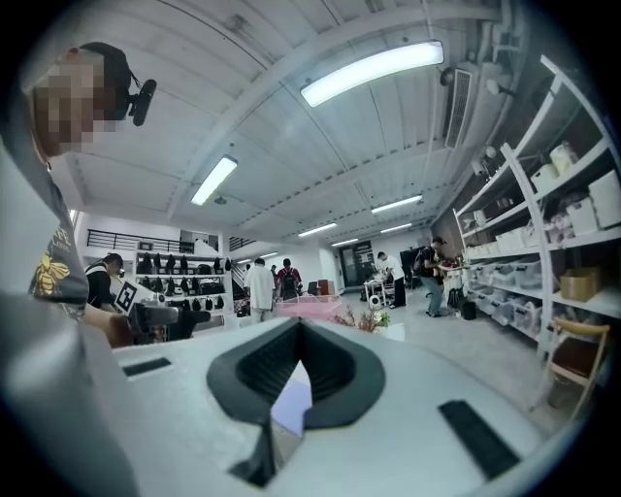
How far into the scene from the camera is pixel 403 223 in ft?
15.69

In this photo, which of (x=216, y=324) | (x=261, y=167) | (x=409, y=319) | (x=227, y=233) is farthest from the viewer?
(x=227, y=233)

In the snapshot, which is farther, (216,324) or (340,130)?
(216,324)

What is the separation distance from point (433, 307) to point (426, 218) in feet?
12.99

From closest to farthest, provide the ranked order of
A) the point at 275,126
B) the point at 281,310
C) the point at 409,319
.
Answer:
1. the point at 281,310
2. the point at 275,126
3. the point at 409,319

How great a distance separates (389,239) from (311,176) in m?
4.49

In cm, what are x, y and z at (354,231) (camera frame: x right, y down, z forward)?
(198.3, -66.1, 543.7)

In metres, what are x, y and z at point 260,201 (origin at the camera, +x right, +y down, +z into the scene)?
(-0.934, -1.038, 3.066)

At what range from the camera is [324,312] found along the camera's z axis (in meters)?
0.68

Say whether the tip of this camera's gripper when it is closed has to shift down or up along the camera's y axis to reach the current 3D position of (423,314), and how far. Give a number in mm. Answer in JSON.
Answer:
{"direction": "down", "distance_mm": 1333}

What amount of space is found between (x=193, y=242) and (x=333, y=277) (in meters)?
8.42

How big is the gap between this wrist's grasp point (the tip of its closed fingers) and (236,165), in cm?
187.1

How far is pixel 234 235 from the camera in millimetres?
4015

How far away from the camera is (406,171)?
2.38m

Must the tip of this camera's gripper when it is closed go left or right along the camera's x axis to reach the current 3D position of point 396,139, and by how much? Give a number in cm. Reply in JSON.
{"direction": "right", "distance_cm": 138.1}

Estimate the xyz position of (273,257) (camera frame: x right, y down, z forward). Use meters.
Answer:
(-1.170, 0.354, 5.639)

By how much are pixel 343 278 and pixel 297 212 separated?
130.23 inches

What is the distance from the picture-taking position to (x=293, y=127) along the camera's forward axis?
1471 mm

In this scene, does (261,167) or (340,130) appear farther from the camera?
(261,167)

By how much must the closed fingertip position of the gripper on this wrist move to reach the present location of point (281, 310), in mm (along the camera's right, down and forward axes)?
(-115, 300, 693)

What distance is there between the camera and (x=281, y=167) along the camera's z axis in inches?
84.85

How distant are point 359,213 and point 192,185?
4228 mm

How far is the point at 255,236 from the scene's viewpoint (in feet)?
15.15

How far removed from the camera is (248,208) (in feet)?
10.72

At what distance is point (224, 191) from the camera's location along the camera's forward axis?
2.49 meters

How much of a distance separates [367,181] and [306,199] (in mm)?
1326

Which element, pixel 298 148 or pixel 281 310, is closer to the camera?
pixel 281 310
